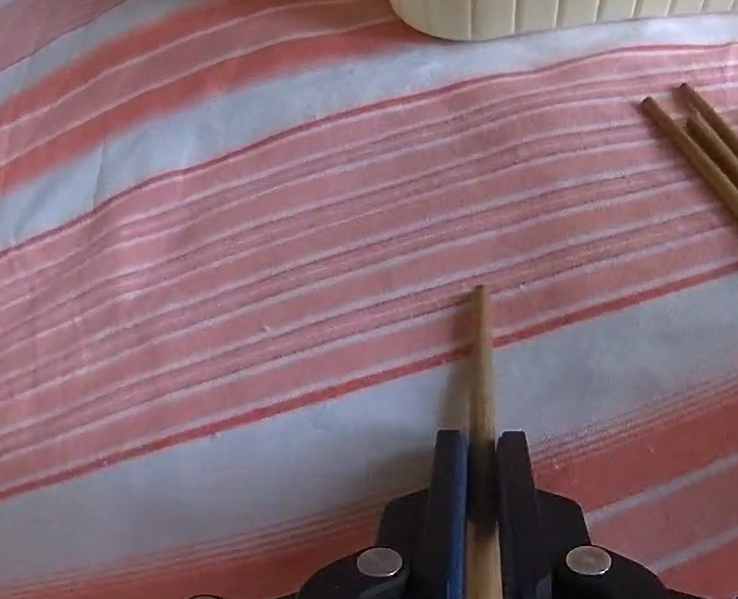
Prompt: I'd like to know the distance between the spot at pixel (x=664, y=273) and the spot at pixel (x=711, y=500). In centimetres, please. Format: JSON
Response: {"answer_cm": 5.8}

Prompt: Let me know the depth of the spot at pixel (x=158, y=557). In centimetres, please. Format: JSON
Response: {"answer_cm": 12.3}

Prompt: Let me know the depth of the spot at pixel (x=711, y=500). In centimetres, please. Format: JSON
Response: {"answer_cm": 10.6}

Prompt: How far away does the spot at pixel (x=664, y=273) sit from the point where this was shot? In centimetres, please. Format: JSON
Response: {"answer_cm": 12.9}

